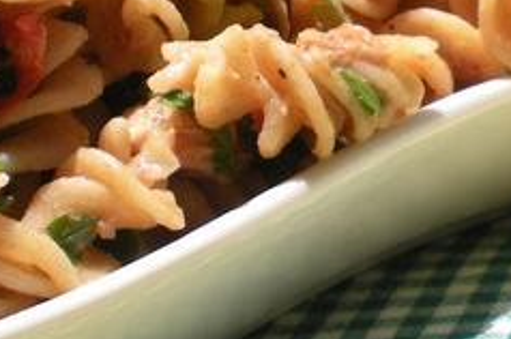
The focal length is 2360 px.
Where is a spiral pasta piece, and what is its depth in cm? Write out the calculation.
Location: (301, 82)
Endpoints: (151, 82), (449, 80)
Span in pixels = sqrt((449 - 151)**2 + (82 - 80)**2) = 298 px
True span ~ 3.8 cm
Depth = focal length * true span / span in pixels = 2360 * 3.8 / 298 = 30.1 cm
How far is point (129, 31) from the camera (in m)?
0.317
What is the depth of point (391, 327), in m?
0.317
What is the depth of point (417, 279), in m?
0.332
